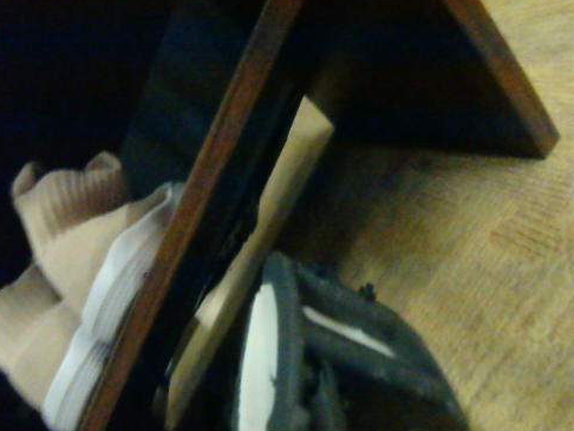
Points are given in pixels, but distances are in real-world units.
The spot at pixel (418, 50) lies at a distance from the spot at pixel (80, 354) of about 19.4 centimeters.
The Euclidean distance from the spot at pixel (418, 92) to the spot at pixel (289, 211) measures 22.1 centimeters.
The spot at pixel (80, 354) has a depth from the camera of 14.2 centimeters.
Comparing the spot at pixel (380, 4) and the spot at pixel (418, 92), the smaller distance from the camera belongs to the spot at pixel (380, 4).
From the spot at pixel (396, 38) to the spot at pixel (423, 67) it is 2.0 centimeters.
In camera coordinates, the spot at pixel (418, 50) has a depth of 14.4 centimeters.
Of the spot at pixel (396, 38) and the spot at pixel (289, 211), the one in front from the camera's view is the spot at pixel (396, 38).
